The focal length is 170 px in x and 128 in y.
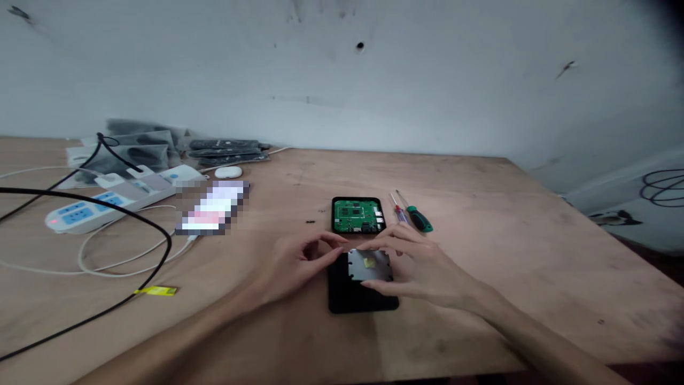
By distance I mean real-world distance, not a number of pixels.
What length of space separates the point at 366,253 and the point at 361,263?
0.019 meters

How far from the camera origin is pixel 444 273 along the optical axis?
197mm

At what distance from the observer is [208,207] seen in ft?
1.165

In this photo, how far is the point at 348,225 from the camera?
0.345 m

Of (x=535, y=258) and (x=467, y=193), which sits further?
(x=467, y=193)

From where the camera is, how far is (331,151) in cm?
55.3

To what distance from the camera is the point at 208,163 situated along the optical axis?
1.439ft

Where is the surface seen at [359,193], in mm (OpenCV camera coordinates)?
(46, 0, 419)

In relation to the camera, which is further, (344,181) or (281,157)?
(281,157)

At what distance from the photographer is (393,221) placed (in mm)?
369

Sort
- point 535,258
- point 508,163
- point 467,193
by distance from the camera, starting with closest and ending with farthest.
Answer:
point 535,258 < point 467,193 < point 508,163

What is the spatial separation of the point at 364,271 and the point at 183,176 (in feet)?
1.556

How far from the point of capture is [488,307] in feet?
0.610

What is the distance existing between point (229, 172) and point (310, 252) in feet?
1.066

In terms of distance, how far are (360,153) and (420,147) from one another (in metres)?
0.200

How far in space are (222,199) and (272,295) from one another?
0.282 metres

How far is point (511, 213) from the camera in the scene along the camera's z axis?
41.6cm

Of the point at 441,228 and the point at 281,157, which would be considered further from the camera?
the point at 281,157

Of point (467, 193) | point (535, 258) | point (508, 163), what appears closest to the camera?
point (535, 258)

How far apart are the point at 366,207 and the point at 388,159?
0.262 metres

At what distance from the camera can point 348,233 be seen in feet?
1.106

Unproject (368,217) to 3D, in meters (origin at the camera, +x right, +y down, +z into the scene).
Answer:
(0.060, 0.068, 0.359)

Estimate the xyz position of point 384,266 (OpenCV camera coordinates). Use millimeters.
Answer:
(63, 140, 245)
